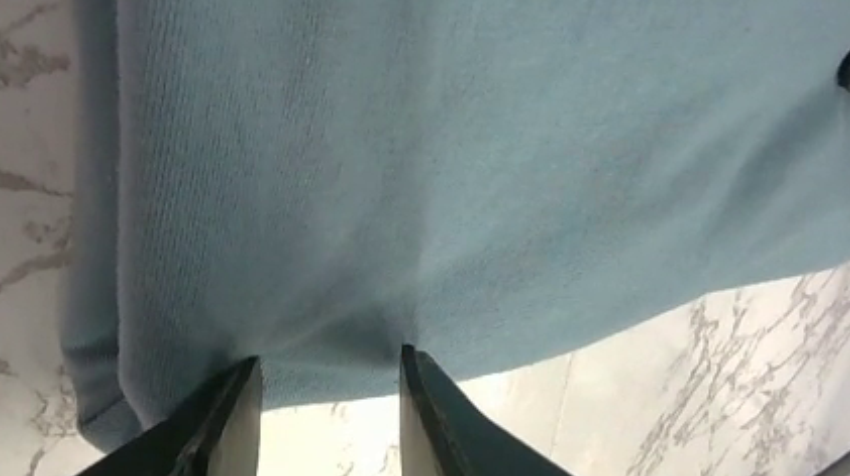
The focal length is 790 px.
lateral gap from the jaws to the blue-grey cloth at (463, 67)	right 0.9 inches
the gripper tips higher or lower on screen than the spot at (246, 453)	higher
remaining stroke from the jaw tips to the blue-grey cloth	1.1 inches
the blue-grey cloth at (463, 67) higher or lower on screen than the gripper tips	higher
